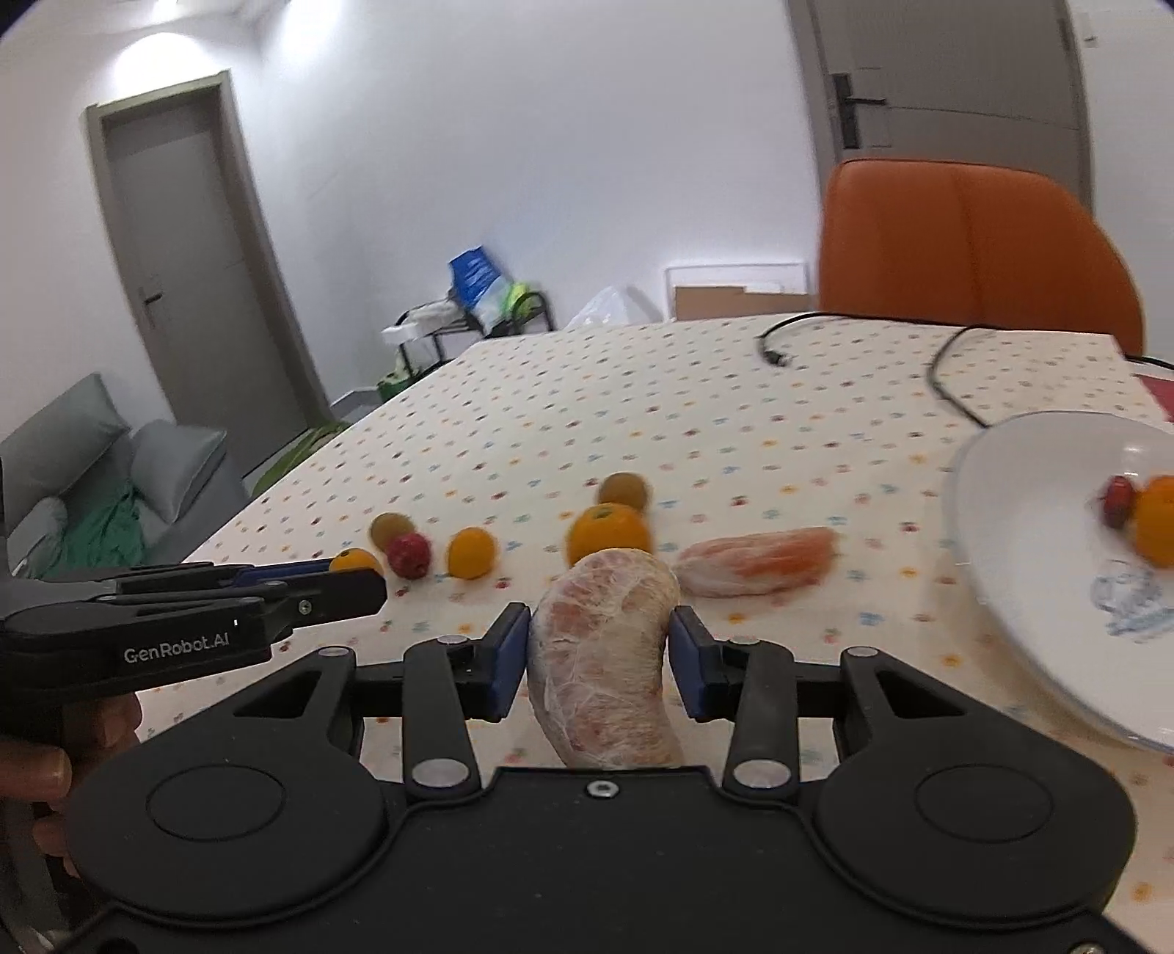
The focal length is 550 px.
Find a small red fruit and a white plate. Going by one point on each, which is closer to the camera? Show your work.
Small red fruit: at (409, 555), depth ≈ 26.8 cm
White plate: at (1065, 584), depth ≈ 16.9 cm
Depths: 16.9 < 26.8
Closer to the camera: white plate
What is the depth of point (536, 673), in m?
0.111
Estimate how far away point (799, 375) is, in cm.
38.6
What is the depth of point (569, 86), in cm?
144.9
